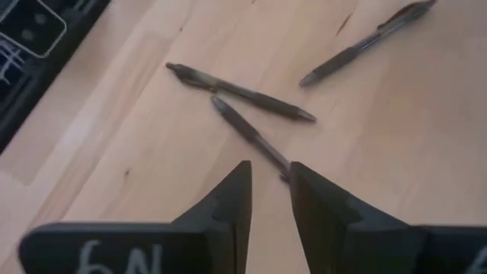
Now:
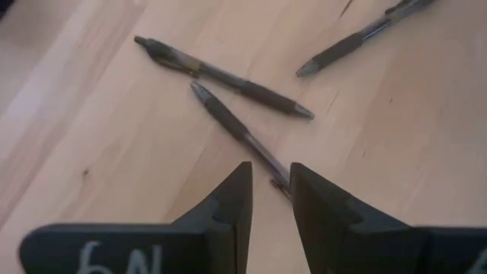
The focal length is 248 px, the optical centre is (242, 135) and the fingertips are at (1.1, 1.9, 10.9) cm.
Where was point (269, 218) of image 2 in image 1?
[276, 214]
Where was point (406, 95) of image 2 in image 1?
[402, 98]
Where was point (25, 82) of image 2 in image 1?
[82, 105]
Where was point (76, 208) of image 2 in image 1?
[118, 203]
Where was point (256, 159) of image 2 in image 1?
[265, 157]
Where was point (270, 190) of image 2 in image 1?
[280, 186]
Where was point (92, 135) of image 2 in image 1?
[132, 142]
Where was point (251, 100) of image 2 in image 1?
[261, 108]
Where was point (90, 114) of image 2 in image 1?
[131, 126]
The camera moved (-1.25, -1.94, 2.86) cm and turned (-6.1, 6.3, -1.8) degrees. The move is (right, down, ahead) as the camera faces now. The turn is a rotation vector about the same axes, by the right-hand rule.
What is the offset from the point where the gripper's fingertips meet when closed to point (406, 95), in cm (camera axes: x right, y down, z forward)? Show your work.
Match in image 1: (402, 98)
Lens distortion: small
With the camera's turn undone = (402, 98) rotated by (6.1, -6.3, 1.8) degrees = (370, 78)
Shift in x = 370 - 406 = -36 px
Pixels from centre = 370 - 242 = 128 px
Depth = (focal length * move right - pixels from centre * move ahead) / shift = (248 * (-1.25) - 128 * 2.86) / (-36) = (-310 - 366.08) / (-36) = -676.08 / (-36) = 18.8 cm
Right of the camera ~ 12.6 cm
Down from the camera ~ -3.1 cm
From the fingertips = (right, down, depth) - fingertips = (12.6, -3.1, 18.8) - (1.1, 1.9, 10.9) = (11.5, -5.0, 7.9) cm
Between the fingers? no
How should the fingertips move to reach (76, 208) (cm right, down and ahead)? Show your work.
Match in image 1: (118, 203)
Lens distortion: small
With the camera's turn undone = (118, 203) rotated by (6.1, -6.3, 1.8) degrees = (83, 174)
Shift in y = 174 - 208 = -34 px
Pixels from centre = 174 - 135 = 39 px
Depth = (focal length * move down - pixels from centre * move ahead) / shift = (248 * (-1.94) - 39 * 2.86) / (-34) = (-481.12 - 111.54) / (-34) = -592.66 / (-34) = 17.4 cm
Right of the camera ~ -11.8 cm
Down from the camera ~ 5.2 cm
From the fingertips = (right, down, depth) - fingertips = (-11.8, 5.2, 17.4) - (1.1, 1.9, 10.9) = (-12.9, 3.3, 6.5) cm
Between the fingers? no
